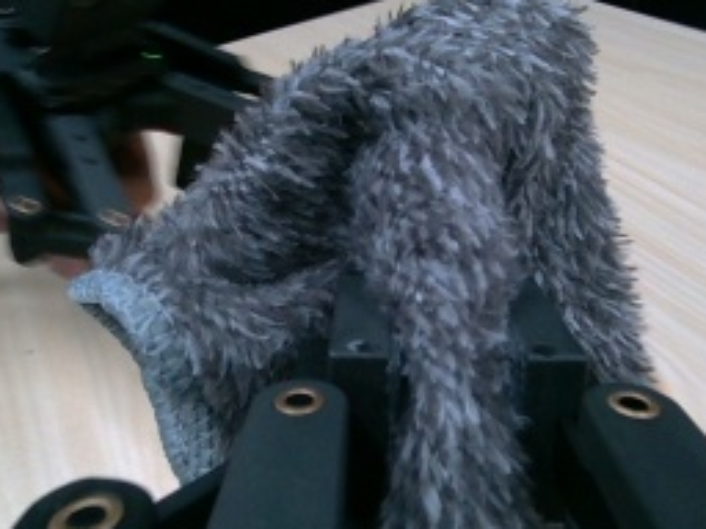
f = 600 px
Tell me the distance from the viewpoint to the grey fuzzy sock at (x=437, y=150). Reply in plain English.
Along the camera's viewing axis, the grey fuzzy sock at (x=437, y=150) is 8.5 centimetres out.
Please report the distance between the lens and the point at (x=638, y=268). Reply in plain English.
Looking through the camera, the point at (x=638, y=268) is about 28.9 centimetres away.
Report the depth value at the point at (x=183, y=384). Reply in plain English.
The distance from the camera to the point at (x=183, y=384) is 9.4 centimetres.
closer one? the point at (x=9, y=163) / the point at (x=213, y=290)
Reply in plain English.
Of the point at (x=9, y=163) and the point at (x=213, y=290), the camera is closer to the point at (x=213, y=290).
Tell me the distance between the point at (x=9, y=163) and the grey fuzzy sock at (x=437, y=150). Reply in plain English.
A straight line from the point at (x=9, y=163) to the grey fuzzy sock at (x=437, y=150) would be 13.5 centimetres long.
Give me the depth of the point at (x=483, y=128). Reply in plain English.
The distance between the lens and the point at (x=483, y=128) is 8.7 centimetres.
